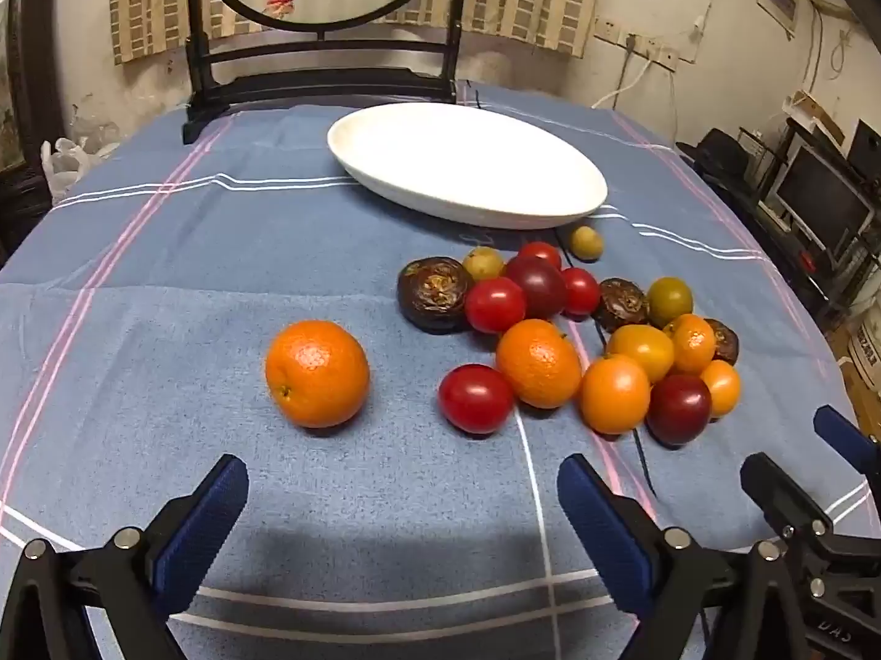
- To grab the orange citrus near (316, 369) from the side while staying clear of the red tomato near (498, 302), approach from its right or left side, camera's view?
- Left
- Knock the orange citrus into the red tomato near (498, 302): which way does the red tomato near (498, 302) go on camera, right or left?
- Right
